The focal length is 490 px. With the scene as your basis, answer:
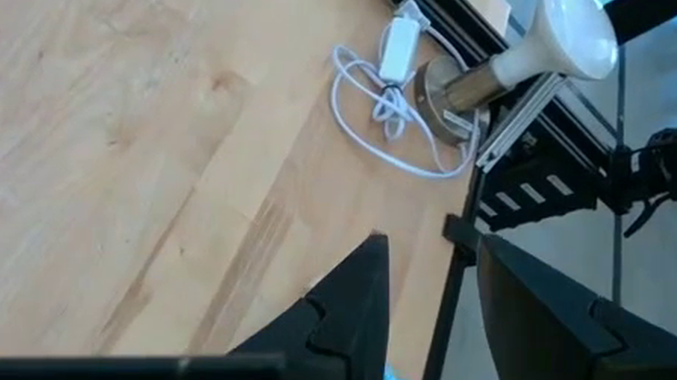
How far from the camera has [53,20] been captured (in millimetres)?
314

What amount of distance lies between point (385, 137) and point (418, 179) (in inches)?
2.07

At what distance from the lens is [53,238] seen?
28.2cm

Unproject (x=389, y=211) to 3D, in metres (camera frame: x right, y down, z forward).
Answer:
(0.046, 0.018, 0.428)

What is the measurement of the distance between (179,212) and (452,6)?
1.293ft

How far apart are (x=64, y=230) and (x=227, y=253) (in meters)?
0.095

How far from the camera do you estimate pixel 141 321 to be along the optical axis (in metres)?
0.295

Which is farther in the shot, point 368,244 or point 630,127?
point 630,127

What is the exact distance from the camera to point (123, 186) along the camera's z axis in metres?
0.310

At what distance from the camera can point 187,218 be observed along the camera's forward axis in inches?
12.84

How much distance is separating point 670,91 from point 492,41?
3.354 metres

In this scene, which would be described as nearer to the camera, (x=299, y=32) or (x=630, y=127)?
(x=299, y=32)

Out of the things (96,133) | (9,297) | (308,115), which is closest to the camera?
(9,297)

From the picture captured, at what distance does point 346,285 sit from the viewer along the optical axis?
81 mm

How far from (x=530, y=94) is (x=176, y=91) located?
34.5 centimetres

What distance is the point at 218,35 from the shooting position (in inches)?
14.91

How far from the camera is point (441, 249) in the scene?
45.0 centimetres

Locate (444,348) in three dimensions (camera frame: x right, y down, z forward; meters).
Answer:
(0.091, 0.135, 0.418)

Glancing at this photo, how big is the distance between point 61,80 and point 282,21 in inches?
7.12

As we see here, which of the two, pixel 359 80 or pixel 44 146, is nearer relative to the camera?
pixel 44 146

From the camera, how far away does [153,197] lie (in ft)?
1.043

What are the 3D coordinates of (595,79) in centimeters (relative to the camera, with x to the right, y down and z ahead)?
(21.4, -9.2, 38.4)

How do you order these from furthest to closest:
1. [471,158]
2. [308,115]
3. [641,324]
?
[471,158], [308,115], [641,324]
